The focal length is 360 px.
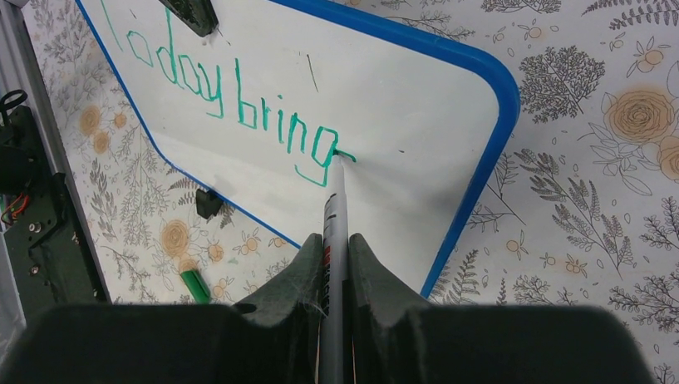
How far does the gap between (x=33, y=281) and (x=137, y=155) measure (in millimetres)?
220

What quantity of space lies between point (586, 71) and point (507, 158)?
8.5 centimetres

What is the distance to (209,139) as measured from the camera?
27.5 cm

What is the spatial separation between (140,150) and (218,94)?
255mm

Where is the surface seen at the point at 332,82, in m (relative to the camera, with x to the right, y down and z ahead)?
(-0.003, -0.048, 0.159)

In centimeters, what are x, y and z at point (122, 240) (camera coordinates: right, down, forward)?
(-25.3, 5.7, 41.4)

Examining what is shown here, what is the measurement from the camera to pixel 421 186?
170 millimetres

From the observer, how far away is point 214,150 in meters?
0.284

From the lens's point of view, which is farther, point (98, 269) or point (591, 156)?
point (98, 269)

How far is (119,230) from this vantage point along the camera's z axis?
0.418 m

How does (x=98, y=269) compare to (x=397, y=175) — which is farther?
(x=98, y=269)

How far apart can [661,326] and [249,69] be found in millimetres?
306

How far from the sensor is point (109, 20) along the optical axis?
24.3cm

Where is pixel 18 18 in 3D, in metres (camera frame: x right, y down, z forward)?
(-0.498, -0.269, 0.555)

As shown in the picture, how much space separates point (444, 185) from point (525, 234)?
149 millimetres

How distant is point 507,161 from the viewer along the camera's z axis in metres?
0.282

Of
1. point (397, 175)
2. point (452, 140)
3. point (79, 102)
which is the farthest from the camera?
point (79, 102)

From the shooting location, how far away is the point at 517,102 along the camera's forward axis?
11.7 cm

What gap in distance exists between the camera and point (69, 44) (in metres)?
0.496

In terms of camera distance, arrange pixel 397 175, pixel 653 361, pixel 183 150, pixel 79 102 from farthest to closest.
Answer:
pixel 79 102 > pixel 183 150 > pixel 653 361 > pixel 397 175

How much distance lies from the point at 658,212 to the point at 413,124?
0.707 feet

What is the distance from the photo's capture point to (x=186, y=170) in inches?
13.75

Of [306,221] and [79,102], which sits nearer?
[306,221]
